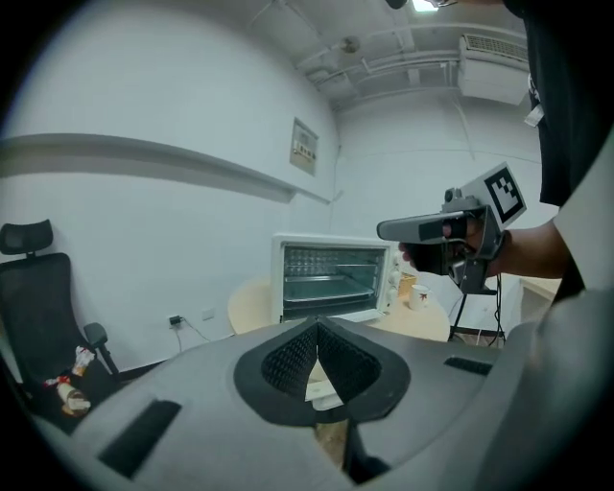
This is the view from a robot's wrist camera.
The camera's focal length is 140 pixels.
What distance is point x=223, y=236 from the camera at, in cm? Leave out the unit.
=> 101.5
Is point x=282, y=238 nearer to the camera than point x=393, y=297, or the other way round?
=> point x=282, y=238
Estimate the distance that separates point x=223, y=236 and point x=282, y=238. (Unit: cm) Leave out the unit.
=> 91.5
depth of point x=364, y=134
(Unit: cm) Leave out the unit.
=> 168.1
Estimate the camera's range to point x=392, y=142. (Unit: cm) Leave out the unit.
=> 147.7
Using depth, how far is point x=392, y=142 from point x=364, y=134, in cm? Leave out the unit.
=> 43.5
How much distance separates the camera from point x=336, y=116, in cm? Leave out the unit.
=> 184.5
